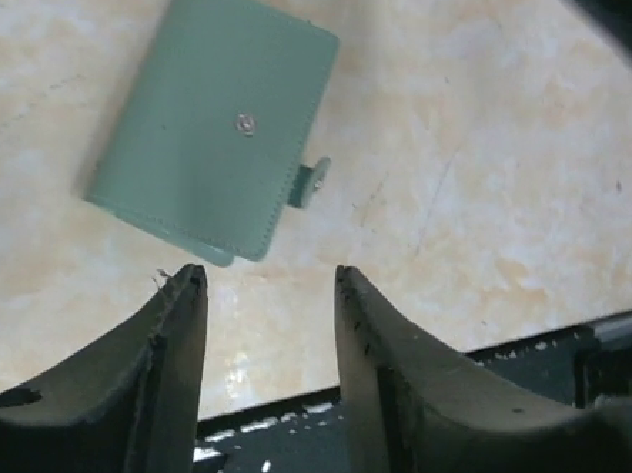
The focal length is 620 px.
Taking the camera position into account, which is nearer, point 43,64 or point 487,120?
point 43,64

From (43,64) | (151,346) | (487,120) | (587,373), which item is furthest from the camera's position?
(587,373)

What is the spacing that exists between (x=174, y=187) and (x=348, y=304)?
0.453 feet

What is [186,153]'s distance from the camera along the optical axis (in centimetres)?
24.6

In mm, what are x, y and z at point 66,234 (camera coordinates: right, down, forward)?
(-106, -1, 254)

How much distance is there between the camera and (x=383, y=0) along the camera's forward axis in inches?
12.53

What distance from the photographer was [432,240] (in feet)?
1.159

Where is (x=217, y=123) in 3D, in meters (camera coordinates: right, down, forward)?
(-0.041, -0.047, 0.250)

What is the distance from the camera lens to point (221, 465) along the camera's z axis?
0.302 meters

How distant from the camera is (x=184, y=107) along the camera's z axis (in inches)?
9.76

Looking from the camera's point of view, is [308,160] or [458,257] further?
[458,257]

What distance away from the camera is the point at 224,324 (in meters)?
0.296

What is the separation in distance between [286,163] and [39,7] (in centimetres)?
11.9

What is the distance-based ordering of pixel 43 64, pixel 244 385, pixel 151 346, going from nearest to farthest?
pixel 151 346 < pixel 43 64 < pixel 244 385

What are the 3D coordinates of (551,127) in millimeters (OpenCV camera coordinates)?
(145, -68, 390)

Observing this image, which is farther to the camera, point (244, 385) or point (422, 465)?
point (244, 385)

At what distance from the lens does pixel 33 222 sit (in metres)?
0.247

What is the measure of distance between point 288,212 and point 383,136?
0.068m

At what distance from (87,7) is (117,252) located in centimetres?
10.6

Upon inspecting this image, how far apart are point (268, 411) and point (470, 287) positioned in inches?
5.51

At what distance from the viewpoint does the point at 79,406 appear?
0.226ft

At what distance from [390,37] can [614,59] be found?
7.12 inches

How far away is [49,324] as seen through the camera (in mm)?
256
